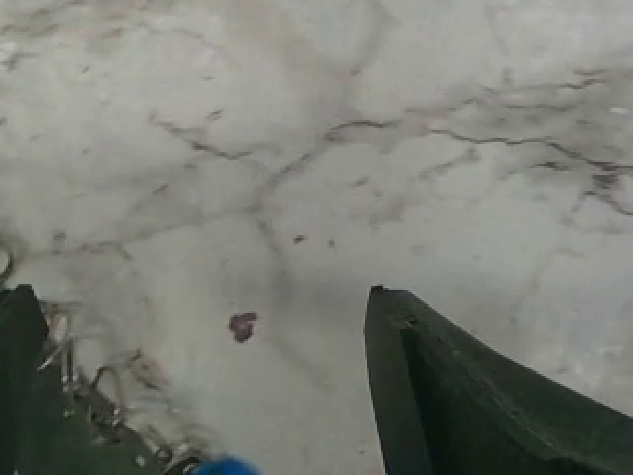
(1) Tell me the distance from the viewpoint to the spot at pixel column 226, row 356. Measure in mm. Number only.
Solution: 230
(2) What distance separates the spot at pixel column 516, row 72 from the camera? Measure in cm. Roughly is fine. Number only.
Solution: 21
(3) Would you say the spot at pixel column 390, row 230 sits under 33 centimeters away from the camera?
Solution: yes
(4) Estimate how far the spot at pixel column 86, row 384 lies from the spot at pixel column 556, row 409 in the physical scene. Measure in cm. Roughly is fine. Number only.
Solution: 17
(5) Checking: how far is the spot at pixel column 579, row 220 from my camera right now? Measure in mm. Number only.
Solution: 215
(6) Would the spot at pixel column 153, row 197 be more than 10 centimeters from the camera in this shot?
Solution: yes
